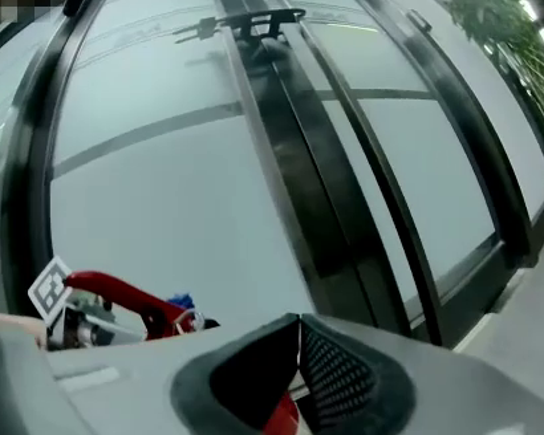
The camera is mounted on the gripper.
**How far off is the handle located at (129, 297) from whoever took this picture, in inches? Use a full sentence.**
Relative to the camera, the handle located at (129, 297) sits at a depth of 4.5 in.

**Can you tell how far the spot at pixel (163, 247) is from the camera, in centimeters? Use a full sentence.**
The spot at pixel (163, 247) has a depth from the camera of 40.7 cm.

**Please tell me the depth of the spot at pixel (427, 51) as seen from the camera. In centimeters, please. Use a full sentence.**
Relative to the camera, the spot at pixel (427, 51) sits at a depth of 61.4 cm.

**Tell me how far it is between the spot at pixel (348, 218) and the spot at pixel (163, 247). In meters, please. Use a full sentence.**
The actual distance between the spot at pixel (348, 218) and the spot at pixel (163, 247) is close to 0.414 m.

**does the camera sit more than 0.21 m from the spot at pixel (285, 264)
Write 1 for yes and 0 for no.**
1

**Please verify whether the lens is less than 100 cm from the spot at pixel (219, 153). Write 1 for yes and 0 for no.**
1

